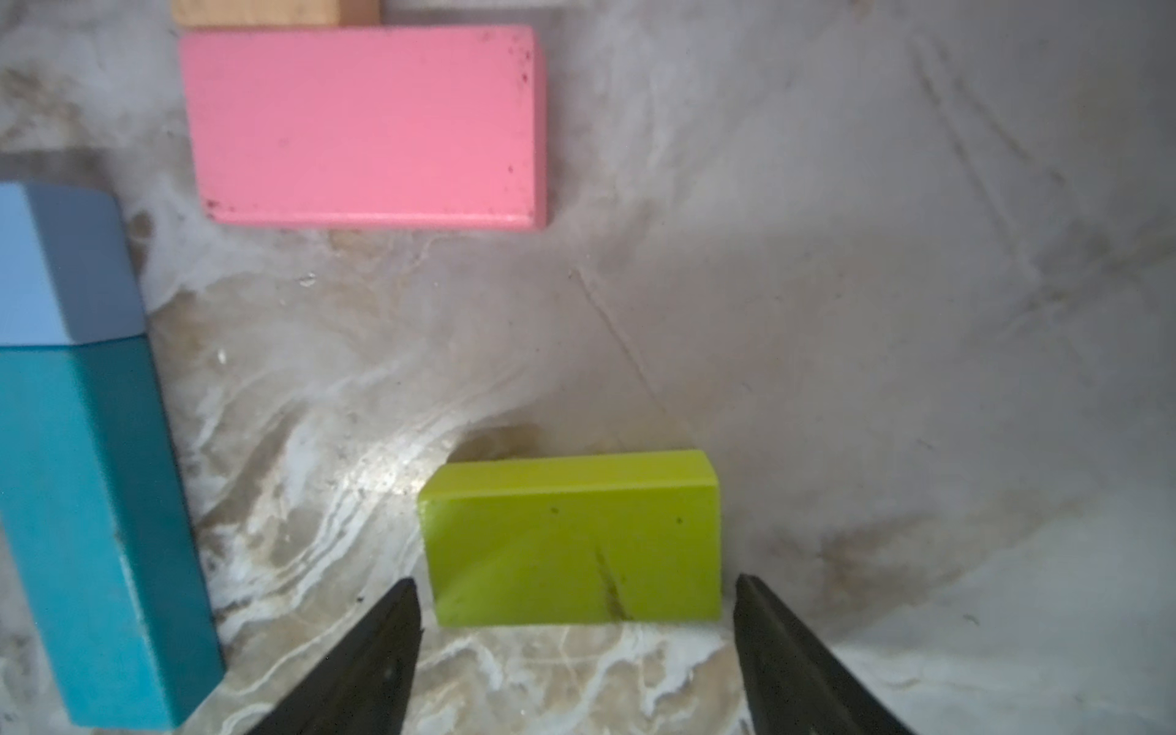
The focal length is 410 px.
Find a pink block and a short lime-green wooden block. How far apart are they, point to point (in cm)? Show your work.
Pink block: pixel (353, 126), depth ≈ 7.2 cm
Short lime-green wooden block: pixel (573, 539), depth ≈ 8.2 cm
Difference across the image ≈ 8.1 cm
Depth difference = 8.2 - 7.2 = 1.0 cm
Straight-line distance = sqrt(difference across the image^2 + depth difference^2) = sqrt(8.1^2 + 1.0^2) = 8.2 cm
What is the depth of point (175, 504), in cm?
10.1
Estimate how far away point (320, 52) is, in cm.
6.9
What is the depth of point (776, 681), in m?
0.079
